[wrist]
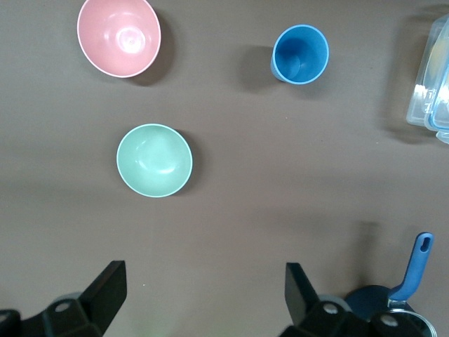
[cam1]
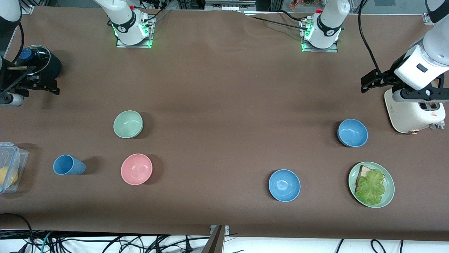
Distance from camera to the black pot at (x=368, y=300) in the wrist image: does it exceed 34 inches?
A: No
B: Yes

A

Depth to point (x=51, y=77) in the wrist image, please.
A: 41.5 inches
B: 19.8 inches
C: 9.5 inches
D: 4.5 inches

B

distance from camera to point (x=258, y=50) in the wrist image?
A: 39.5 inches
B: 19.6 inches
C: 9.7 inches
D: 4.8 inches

B

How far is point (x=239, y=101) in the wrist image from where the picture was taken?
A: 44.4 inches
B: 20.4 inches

B

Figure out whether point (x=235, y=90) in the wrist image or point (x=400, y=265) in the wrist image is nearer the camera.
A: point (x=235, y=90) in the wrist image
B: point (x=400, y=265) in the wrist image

A

